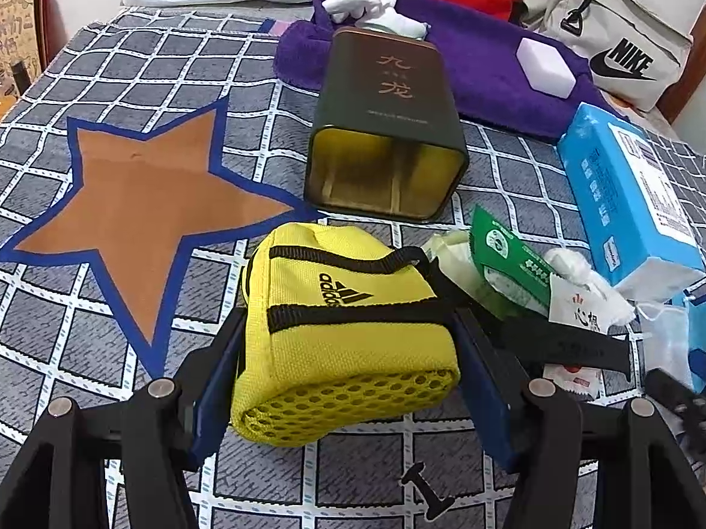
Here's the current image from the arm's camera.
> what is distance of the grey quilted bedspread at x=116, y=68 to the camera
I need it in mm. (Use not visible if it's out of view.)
approx. 261 millimetres
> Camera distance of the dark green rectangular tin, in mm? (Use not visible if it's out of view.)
approx. 171 millimetres
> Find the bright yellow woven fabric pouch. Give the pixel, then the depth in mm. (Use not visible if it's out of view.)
x=342, y=332, 92 millimetres
